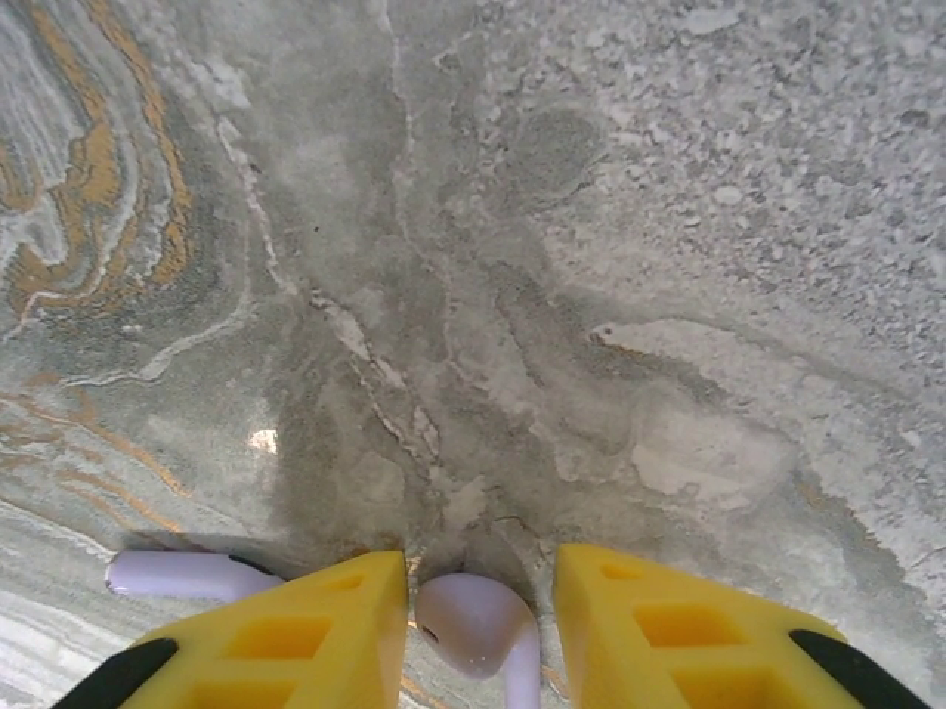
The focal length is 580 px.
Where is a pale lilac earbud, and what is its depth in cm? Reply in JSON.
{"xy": [475, 621], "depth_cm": 8.5}
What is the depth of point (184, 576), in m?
0.087
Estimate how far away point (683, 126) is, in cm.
7.1
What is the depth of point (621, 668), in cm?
5.8
